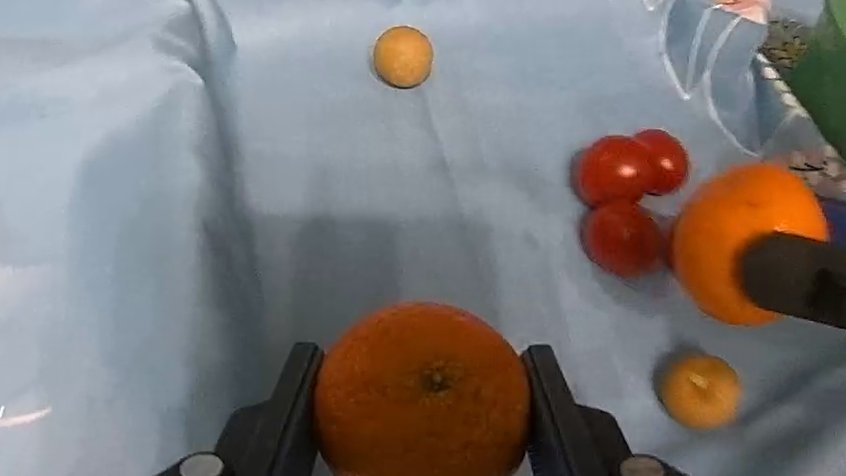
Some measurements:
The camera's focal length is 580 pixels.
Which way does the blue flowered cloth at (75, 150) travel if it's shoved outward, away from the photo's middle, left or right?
Left
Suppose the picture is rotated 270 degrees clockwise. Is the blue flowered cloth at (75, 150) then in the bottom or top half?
Bottom
